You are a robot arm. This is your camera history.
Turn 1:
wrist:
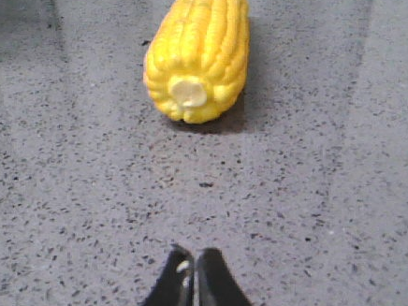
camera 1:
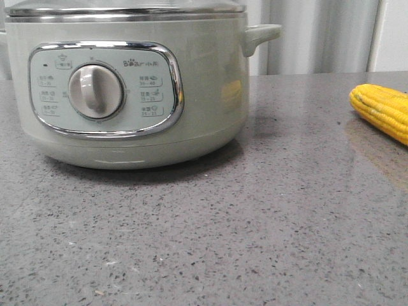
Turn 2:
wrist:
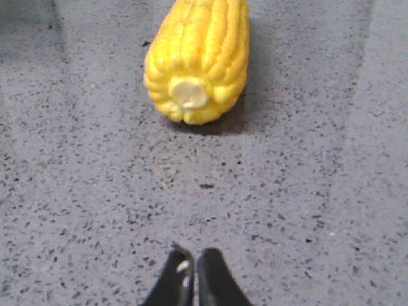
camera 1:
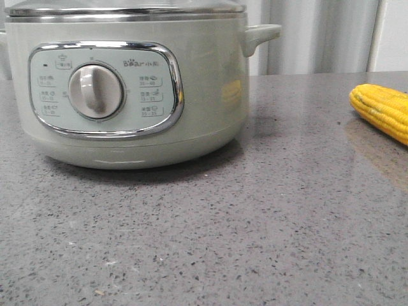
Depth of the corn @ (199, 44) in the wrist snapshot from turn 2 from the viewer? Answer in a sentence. That's 215 millimeters.
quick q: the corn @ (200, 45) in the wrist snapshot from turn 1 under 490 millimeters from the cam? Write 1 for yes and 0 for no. 1
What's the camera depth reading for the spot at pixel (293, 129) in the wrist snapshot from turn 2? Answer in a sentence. That's 240 millimeters.
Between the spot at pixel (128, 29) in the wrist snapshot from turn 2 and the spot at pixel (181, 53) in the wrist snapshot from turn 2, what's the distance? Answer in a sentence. I get 149 millimeters.
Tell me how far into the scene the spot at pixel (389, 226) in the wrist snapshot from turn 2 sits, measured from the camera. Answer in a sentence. I'd estimate 185 millimeters.
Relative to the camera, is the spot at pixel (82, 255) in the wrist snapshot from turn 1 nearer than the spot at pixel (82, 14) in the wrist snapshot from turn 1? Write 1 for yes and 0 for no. 1
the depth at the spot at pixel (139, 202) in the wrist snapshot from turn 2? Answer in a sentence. That's 195 millimeters.
